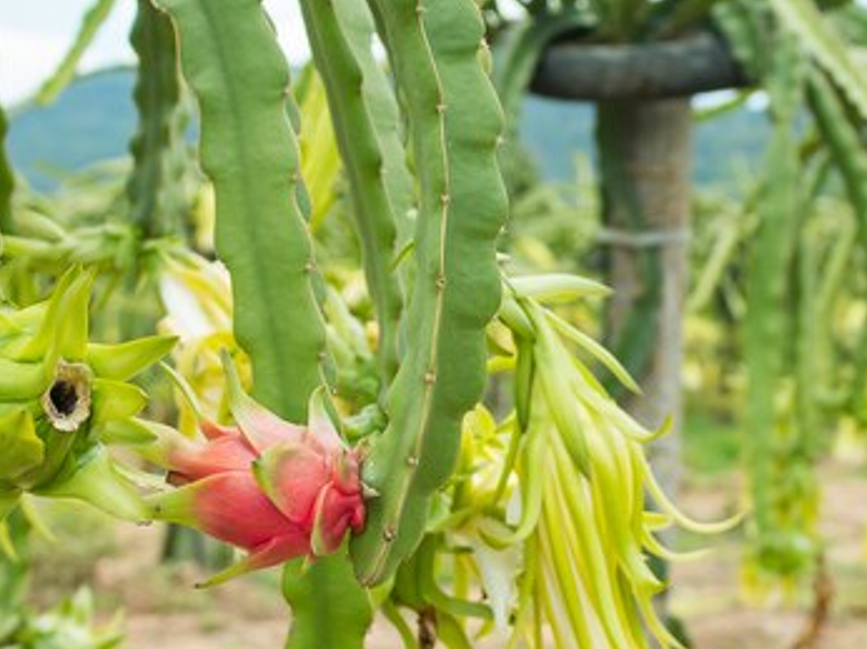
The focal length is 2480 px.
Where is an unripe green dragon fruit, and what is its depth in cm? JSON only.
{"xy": [23, 404], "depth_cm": 111.5}
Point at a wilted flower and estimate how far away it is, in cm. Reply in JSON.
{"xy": [582, 507], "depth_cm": 137.2}
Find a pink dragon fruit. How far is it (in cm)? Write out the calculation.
Position in the image: (264, 484)
Edges: (169, 474), (364, 497)
Span in pixels = √((364 - 169)² + (497 - 474)²) = 196 px
Actual span ≈ 9.1 cm
Depth = focal length × actual span / span in pixels = 2480 × 9.1 / 196 = 115.1 cm
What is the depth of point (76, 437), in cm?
114.1
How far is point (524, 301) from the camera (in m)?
1.333
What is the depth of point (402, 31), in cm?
122.3
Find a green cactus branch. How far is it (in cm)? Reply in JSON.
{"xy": [151, 103], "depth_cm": 180.7}
